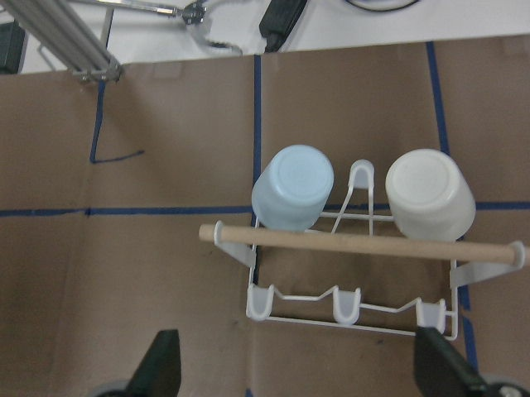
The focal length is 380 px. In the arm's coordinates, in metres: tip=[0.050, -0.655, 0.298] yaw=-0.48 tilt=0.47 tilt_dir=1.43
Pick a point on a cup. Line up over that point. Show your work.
Cup: at (291, 190)
Going straight down, the gripper lands at: (323, 337)
Gap right in the image ≈ -0.012 m
Gap up in the image ≈ 0.119 m
Image right, in the arm's axes = (cos(yaw), sin(yaw)) = (cos(-0.48), sin(-0.48)) = (0.887, -0.462)
Image up, in the arm's axes = (-sin(yaw), cos(yaw)) = (0.462, 0.887)
Move = gap right × image right + gap up × image up = -0.012 × (0.887, -0.462) + 0.119 × (0.462, 0.887) = (0.044, 0.111) m
Goal = tip + move = (0.050, -0.655) + (0.044, 0.111) = (0.094, -0.544) m
Distance to move = √(0.044² + 0.111²) = 0.119 m
Lined up before the move (within 0.02 m)? 0.119 ≥ 0.02, so no
